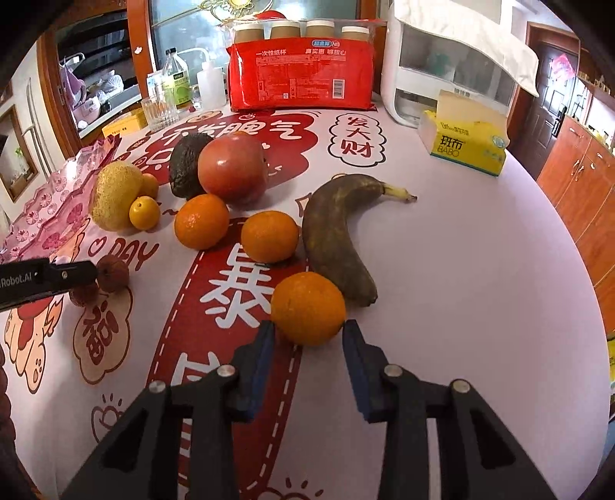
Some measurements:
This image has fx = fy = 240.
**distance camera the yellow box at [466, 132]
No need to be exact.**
25cm.

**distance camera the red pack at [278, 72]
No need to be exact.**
32cm.

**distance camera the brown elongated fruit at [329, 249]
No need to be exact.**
15cm.

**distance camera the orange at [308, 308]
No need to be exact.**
11cm.

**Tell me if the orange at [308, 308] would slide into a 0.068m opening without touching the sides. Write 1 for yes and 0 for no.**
1

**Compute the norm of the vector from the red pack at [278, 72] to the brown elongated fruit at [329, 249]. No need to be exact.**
39cm.

